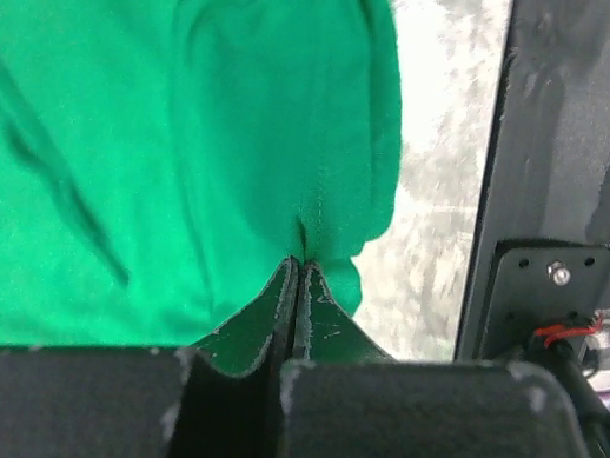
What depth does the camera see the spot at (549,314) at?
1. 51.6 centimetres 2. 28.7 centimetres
2.
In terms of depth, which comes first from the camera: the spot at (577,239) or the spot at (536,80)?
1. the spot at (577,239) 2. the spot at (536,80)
2.
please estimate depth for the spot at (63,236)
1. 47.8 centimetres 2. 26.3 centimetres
2.
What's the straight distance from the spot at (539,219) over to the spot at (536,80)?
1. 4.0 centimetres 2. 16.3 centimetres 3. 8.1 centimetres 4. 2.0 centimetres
3.
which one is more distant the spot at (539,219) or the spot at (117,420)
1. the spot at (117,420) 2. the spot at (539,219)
2.
